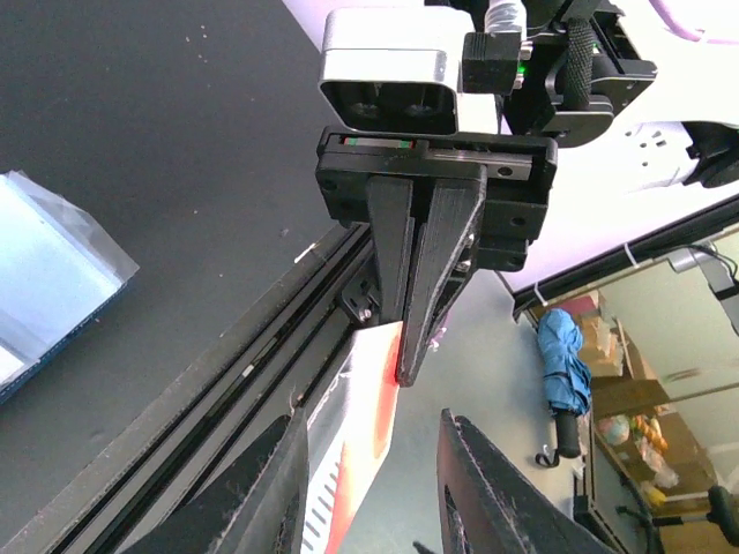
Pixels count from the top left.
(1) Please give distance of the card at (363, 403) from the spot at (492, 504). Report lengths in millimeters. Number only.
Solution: 87
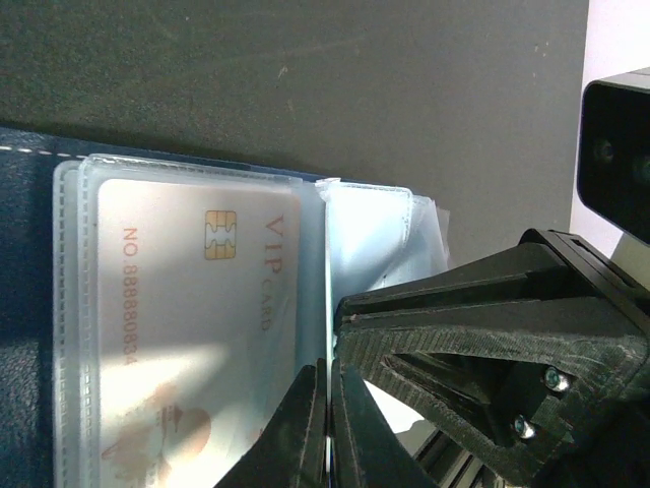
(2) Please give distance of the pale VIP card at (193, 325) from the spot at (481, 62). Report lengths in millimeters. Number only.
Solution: 230
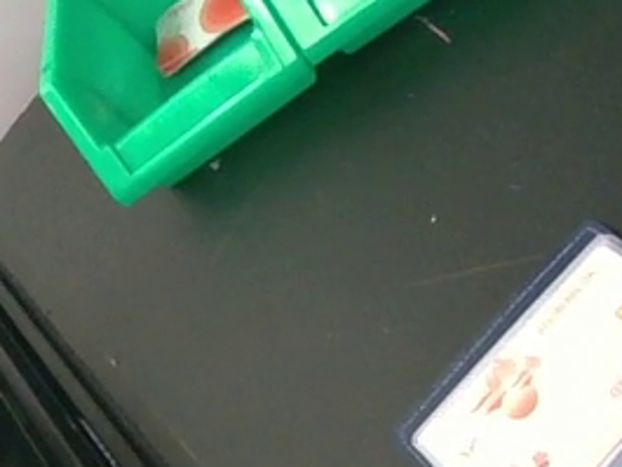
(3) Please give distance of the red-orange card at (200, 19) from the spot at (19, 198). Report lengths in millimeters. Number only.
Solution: 170
